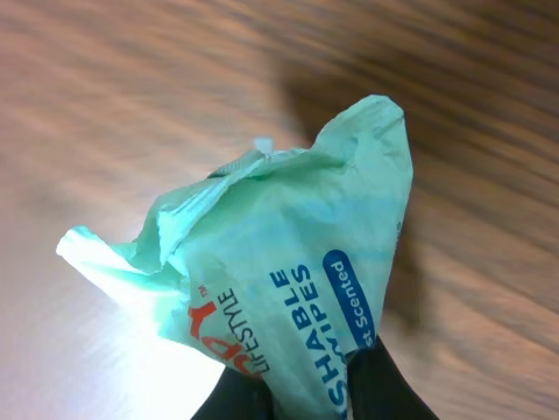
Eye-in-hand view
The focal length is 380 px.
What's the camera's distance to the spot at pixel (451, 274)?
It's about 13.7 centimetres away.
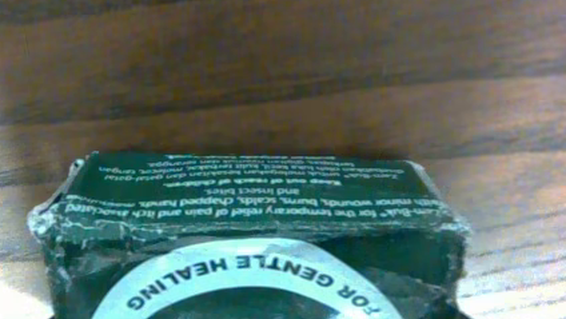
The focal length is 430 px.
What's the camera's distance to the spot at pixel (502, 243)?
It's about 9.7 centimetres away.
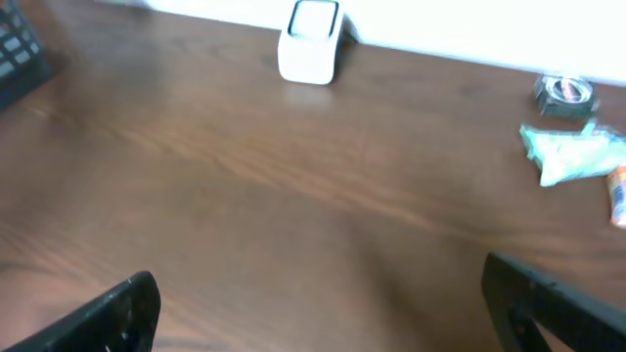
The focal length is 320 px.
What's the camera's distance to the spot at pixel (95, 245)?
It's about 35.5 centimetres away.
